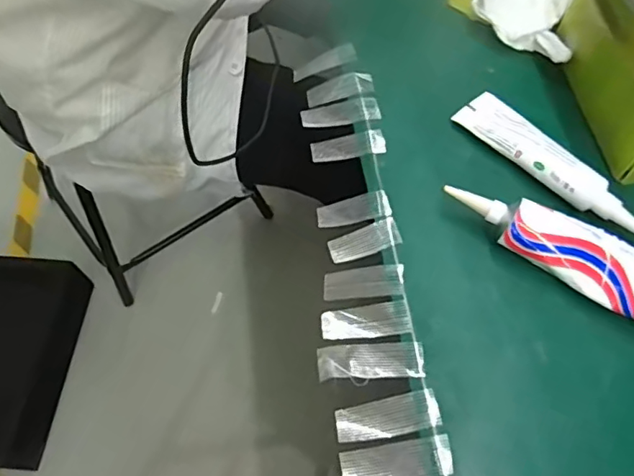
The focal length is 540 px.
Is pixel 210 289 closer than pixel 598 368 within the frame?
No

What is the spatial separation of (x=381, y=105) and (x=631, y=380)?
0.798 ft

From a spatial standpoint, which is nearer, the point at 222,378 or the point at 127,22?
the point at 127,22

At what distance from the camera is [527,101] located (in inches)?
16.01

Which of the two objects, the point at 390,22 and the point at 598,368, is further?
the point at 390,22

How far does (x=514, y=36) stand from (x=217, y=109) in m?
0.355

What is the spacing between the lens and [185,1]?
40.2cm

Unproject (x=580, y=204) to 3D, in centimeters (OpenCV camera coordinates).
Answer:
(17.2, -2.2, 35.0)

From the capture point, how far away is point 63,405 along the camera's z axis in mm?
1056

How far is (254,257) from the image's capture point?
3.689ft

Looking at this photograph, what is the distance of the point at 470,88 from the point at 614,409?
0.245 metres

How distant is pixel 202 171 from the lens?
0.673 metres

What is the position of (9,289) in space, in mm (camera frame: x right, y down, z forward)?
(-629, 105, 1101)

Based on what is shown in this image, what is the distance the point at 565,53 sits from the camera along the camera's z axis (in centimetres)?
39.7

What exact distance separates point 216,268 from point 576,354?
35.19 inches

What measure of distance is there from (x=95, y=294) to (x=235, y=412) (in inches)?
15.07

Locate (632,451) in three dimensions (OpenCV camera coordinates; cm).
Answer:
(17.4, 11.8, 29.8)

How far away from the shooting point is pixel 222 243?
3.730 feet

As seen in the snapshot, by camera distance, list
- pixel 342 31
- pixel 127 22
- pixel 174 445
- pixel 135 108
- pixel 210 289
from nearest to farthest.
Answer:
1. pixel 342 31
2. pixel 127 22
3. pixel 135 108
4. pixel 174 445
5. pixel 210 289

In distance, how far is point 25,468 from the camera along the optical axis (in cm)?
93.6

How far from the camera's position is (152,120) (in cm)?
64.7

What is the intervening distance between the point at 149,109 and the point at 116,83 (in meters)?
0.046

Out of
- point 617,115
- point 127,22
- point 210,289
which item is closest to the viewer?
point 617,115
